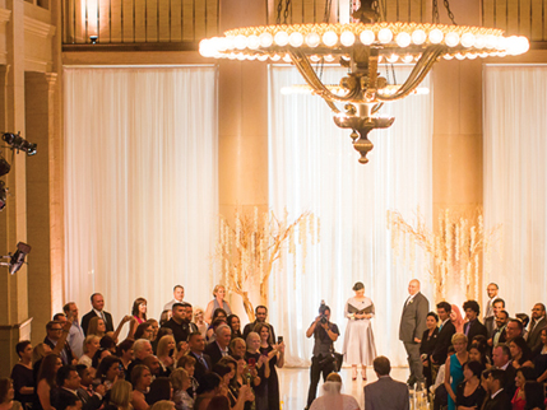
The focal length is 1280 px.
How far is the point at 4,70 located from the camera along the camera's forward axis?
16.4 m

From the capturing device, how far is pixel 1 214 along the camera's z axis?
649 inches

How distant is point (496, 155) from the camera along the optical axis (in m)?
19.0

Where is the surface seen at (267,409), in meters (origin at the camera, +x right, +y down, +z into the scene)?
(-0.07, 2.26, 14.03)

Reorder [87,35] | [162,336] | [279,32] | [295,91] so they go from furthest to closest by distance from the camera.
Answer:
[87,35]
[295,91]
[162,336]
[279,32]

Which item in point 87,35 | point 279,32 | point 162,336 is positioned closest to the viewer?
point 279,32

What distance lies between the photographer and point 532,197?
19032 millimetres

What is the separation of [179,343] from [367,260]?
17.1 feet

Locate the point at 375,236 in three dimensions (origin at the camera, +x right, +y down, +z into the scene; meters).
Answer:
(1.55, 0.47, 19.35)

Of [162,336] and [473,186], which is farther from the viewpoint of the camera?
[473,186]

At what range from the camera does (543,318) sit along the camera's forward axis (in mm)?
15135

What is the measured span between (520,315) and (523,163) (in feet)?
15.2

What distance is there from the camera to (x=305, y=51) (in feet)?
34.2

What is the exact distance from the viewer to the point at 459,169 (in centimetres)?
1885

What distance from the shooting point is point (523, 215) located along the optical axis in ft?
62.5

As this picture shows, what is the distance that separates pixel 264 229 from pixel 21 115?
4.16m

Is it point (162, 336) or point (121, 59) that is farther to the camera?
point (121, 59)

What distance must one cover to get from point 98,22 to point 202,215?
352 centimetres

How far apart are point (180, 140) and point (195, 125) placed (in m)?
0.33

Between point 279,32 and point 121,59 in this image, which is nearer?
point 279,32

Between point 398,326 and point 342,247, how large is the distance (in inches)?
57.8

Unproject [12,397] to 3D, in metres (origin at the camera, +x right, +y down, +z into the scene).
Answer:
(-2.22, 1.64, 10.88)

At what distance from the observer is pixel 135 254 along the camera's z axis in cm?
1933
